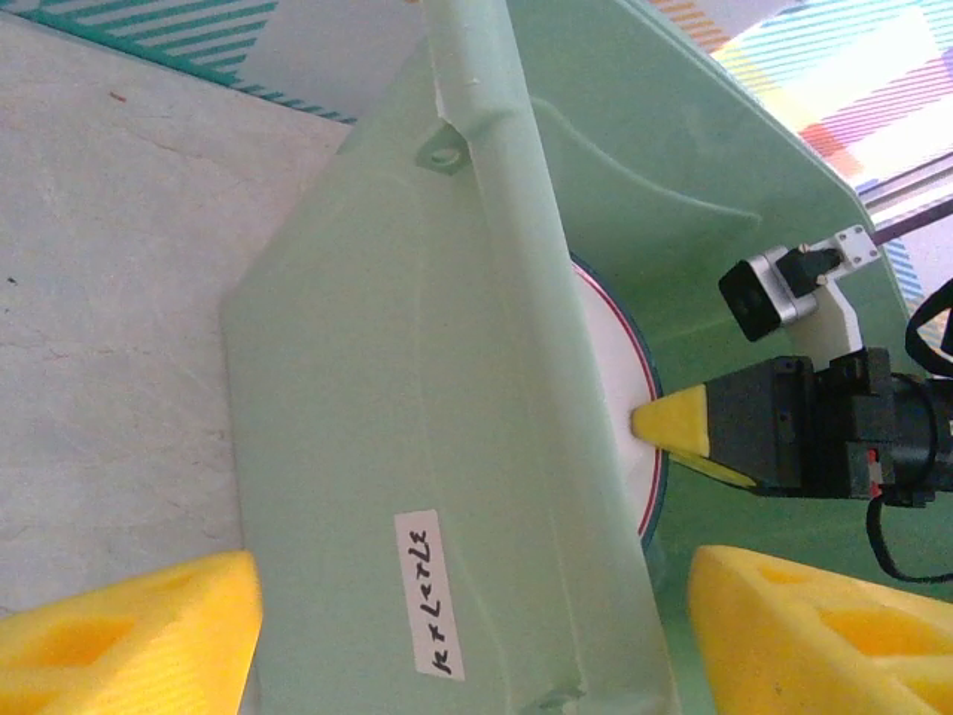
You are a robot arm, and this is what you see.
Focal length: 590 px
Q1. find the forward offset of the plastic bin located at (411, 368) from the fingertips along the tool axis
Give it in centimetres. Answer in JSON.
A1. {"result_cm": 5.6}

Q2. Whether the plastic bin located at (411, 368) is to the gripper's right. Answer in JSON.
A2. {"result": false}

